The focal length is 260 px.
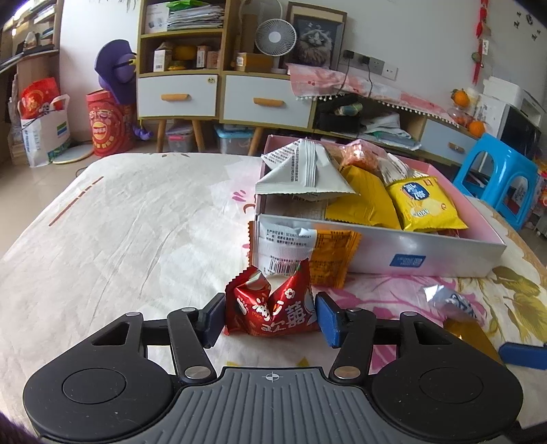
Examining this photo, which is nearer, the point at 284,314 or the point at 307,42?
the point at 284,314

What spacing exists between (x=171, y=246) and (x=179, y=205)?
63 mm

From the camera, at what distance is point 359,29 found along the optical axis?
909 mm

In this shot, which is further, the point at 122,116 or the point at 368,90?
the point at 122,116

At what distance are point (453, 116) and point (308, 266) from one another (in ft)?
4.935

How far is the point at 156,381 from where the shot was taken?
0.054m

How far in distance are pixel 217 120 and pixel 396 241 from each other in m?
1.111

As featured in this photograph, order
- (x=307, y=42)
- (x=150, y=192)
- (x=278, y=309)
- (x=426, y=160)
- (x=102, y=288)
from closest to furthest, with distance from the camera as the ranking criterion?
(x=278, y=309) → (x=102, y=288) → (x=150, y=192) → (x=307, y=42) → (x=426, y=160)

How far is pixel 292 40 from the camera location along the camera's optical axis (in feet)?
2.791

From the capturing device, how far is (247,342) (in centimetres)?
14.5

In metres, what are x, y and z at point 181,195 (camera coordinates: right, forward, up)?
(-0.101, 0.264, 0.045)

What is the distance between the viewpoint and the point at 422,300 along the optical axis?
179mm

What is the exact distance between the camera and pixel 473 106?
3.307ft

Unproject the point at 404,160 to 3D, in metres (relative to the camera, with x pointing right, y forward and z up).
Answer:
(0.188, 0.323, 0.111)

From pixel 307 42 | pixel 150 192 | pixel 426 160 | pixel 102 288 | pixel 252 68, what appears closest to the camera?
pixel 102 288

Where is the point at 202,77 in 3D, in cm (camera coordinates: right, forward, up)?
(-28.4, 85.1, 63.9)

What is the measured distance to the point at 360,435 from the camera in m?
0.037

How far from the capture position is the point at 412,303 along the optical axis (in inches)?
6.92

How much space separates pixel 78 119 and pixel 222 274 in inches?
64.62

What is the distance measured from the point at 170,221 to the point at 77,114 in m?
1.569

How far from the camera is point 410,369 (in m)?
0.055

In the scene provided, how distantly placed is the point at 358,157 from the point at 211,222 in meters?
0.169
